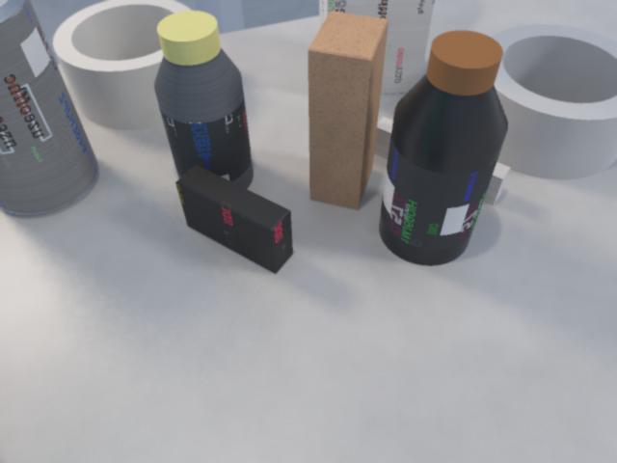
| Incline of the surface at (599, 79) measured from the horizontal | 90 degrees |
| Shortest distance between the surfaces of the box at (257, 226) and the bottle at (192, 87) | 0.5 centimeters |
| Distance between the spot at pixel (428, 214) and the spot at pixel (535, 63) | 18.8 centimeters |
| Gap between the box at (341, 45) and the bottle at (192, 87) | 4.1 centimeters |
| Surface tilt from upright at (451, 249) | 1 degree |
